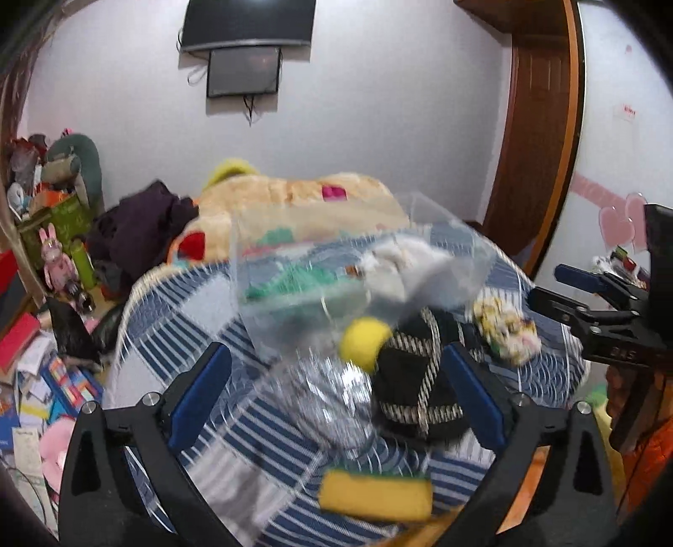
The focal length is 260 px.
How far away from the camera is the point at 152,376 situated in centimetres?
18.8

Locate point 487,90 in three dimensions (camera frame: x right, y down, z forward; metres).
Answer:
(1.283, -1.542, 1.505)

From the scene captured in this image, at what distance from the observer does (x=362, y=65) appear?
1216mm

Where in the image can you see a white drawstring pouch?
[399,265]

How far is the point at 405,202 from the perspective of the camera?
352mm

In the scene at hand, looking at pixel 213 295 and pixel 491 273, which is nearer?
pixel 213 295

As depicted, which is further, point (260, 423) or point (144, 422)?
point (260, 423)

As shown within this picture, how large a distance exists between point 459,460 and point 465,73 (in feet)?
7.485

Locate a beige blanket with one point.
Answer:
[293,203]

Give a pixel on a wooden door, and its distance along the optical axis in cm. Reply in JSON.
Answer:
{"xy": [534, 138], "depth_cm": 142.2}

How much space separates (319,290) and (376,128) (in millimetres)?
1641

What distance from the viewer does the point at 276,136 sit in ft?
4.410

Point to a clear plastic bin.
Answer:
(268,253)

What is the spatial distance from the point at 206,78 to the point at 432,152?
64.04 inches

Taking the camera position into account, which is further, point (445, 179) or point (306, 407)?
point (445, 179)

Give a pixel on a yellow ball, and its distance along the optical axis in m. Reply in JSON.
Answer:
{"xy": [364, 342], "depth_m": 0.196}

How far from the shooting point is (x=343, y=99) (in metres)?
1.323

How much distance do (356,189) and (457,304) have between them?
66.5 cm

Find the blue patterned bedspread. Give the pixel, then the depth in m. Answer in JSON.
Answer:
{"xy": [181, 302], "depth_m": 0.271}

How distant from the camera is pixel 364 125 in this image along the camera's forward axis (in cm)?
146.4

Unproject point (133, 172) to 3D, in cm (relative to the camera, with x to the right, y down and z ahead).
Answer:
(-122.7, -59.7, 111.1)

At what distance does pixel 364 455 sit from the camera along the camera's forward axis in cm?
15.3

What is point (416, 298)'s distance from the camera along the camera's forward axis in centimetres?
23.6
